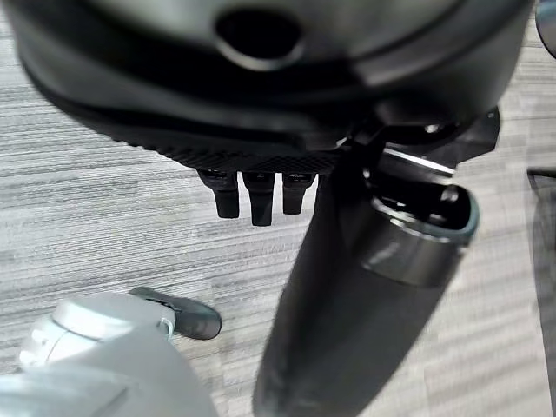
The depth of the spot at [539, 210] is 0.724 m.
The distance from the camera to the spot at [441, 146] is 0.064 m.
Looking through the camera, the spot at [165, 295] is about 0.545 m away.
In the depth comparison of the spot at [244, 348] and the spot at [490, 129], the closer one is the spot at [490, 129].
